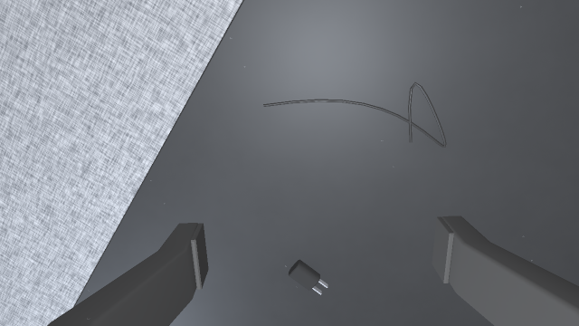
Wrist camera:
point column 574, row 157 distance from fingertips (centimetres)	38.3
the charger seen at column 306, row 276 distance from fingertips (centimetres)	32.6
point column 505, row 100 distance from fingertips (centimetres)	33.4
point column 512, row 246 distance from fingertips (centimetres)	38.1
